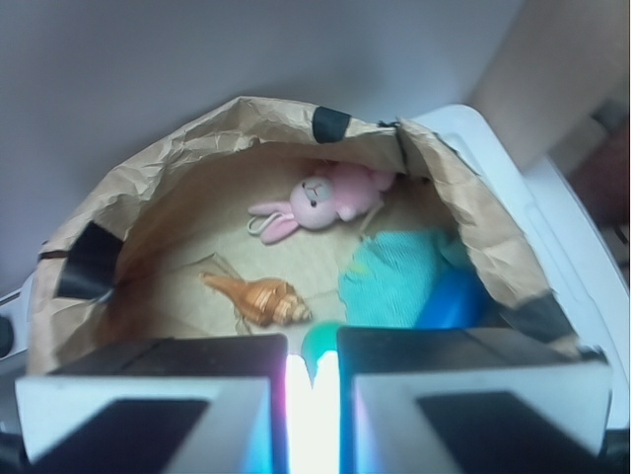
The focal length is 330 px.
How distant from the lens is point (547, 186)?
0.838ft

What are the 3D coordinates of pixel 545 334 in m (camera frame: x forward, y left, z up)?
(0.128, -0.102, -0.038)

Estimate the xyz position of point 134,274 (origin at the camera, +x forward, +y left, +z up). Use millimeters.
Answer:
(243, 126, -24)

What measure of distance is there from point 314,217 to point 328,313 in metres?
0.070

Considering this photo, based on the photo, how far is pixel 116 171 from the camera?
0.170m

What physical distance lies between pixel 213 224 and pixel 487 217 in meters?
0.183

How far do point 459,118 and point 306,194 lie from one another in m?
0.152

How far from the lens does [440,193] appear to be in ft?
0.485

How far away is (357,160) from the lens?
0.202 m

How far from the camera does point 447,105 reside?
0.263 meters

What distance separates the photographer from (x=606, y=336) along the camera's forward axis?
0.222 m

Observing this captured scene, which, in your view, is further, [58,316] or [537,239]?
[537,239]

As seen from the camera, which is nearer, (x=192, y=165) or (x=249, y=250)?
(x=192, y=165)

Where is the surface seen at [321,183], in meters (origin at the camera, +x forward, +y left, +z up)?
(0.225, -0.015, 0.040)

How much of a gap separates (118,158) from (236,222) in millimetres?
91

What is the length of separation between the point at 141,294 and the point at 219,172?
0.113 m

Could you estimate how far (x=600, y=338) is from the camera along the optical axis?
0.728 ft

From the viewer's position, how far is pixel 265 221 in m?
0.244

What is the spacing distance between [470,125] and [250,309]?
0.760 feet

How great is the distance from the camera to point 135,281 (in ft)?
0.802
